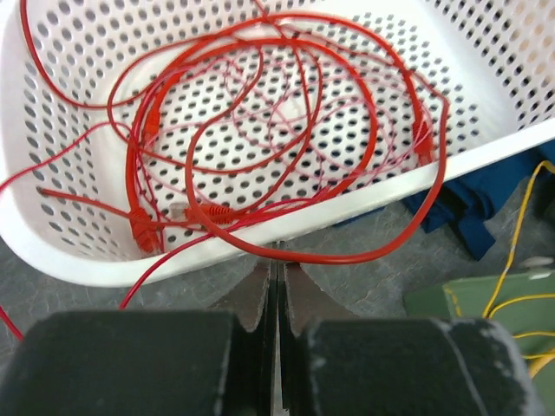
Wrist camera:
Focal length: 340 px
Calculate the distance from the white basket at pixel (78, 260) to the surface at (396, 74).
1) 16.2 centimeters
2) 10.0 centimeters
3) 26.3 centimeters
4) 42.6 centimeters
3) 26.3 centimeters
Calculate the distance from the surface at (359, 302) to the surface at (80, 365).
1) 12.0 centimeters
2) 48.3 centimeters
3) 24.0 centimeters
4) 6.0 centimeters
3) 24.0 centimeters
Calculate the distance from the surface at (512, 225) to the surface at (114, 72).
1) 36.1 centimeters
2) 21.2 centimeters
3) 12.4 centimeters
1) 36.1 centimeters
